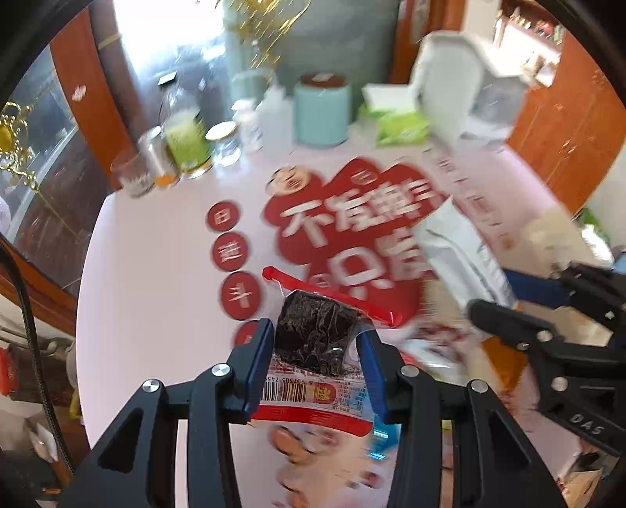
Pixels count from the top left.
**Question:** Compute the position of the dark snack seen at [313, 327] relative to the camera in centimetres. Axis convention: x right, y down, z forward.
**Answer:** [0.1, 2.9, 11.0]

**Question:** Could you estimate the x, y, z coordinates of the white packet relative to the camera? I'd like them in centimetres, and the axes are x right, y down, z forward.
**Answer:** [8.4, 0.8, 10.5]

